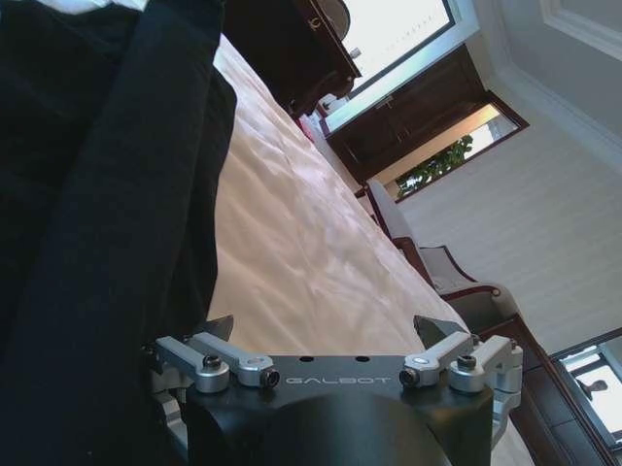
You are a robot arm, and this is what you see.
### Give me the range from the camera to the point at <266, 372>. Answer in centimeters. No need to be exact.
It's 12 centimeters away.

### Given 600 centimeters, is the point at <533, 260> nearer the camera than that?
yes

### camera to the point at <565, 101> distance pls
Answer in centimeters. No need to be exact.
402 centimeters.

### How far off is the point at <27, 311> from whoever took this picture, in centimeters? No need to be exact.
Approximately 15 centimeters.

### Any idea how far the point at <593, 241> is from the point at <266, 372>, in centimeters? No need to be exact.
About 395 centimeters apart.

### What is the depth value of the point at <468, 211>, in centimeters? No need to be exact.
Estimated at 409 centimeters.

